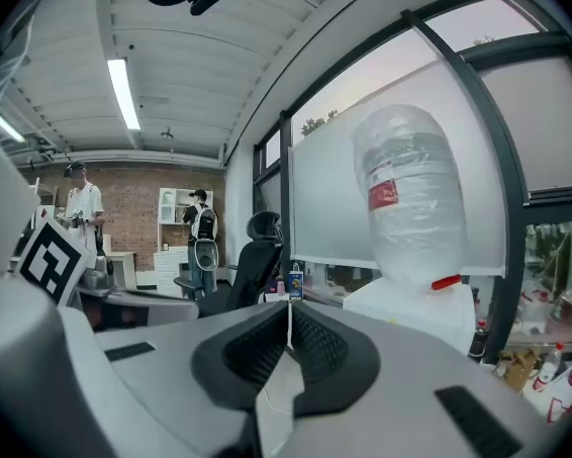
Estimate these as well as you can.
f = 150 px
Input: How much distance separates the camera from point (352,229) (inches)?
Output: Approximately 40.9 in.
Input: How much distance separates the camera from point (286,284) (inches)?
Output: Approximately 60.9 in.
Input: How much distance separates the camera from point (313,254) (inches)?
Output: Approximately 54.7 in.
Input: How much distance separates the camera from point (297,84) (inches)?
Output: Approximately 51.0 in.
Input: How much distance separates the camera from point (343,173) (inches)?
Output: Approximately 42.5 in.
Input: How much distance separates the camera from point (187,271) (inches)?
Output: Approximately 92.3 in.
